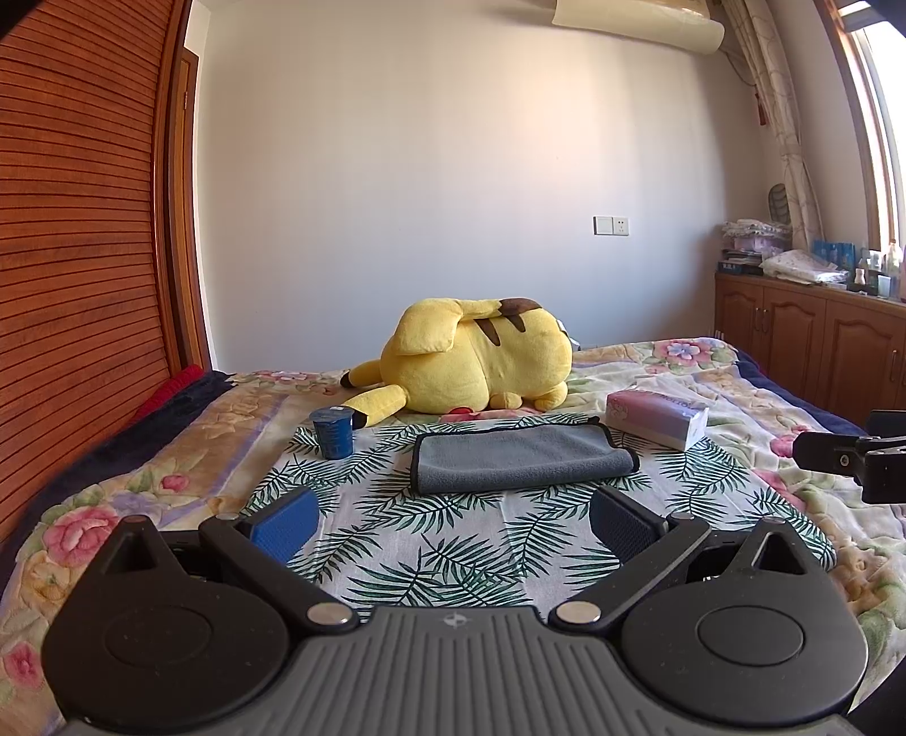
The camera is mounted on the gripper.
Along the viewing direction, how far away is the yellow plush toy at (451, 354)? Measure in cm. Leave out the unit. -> 78.2
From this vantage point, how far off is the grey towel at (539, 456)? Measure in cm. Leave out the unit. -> 56.2
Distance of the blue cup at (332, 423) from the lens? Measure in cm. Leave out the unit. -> 58.0
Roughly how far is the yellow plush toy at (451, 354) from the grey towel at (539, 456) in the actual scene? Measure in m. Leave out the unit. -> 0.297
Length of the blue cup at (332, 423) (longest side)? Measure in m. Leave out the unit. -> 0.078
